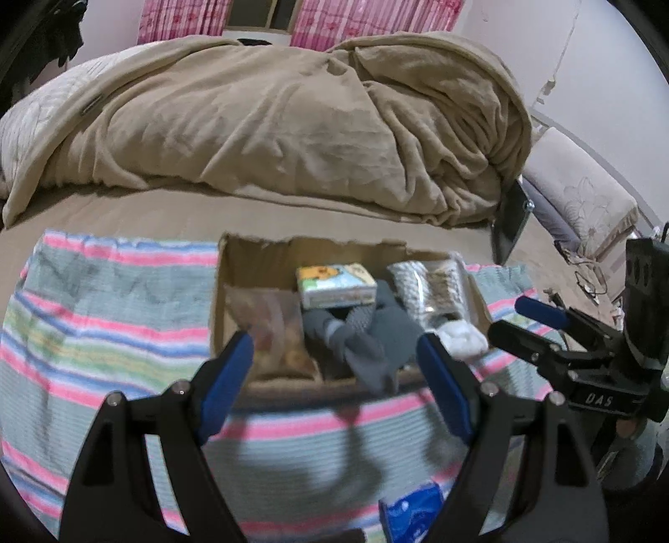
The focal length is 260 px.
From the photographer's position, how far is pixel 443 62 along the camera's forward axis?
12.23 inches

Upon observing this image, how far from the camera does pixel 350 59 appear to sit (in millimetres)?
451

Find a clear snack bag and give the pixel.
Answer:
[268, 330]

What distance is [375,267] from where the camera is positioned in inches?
10.14

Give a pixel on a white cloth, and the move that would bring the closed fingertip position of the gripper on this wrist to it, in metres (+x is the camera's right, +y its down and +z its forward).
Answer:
(460,338), offset (0.117, 0.028, 0.077)

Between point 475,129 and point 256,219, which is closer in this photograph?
point 256,219

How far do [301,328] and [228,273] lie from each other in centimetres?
8.3

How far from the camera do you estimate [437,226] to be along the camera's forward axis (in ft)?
1.664

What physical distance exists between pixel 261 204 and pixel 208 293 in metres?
0.199

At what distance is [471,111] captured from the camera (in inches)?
14.24

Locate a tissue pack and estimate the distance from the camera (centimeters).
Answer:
(335,285), 21.0 centimeters

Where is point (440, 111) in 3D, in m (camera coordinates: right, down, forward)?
(0.201, -0.296, 0.382)

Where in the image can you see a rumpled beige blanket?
(293, 125)

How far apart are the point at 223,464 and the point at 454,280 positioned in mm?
272

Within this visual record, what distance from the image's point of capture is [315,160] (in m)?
0.365

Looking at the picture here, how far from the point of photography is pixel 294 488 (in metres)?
0.141

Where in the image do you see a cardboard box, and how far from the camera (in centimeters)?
[259, 254], 21.8 centimeters

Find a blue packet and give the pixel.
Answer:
(412, 516)

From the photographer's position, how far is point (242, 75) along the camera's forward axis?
1.159 ft

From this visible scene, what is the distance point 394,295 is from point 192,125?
1.152 feet

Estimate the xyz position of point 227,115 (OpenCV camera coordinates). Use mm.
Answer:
(-151, -221, 297)

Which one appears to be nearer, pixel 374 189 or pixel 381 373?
pixel 381 373
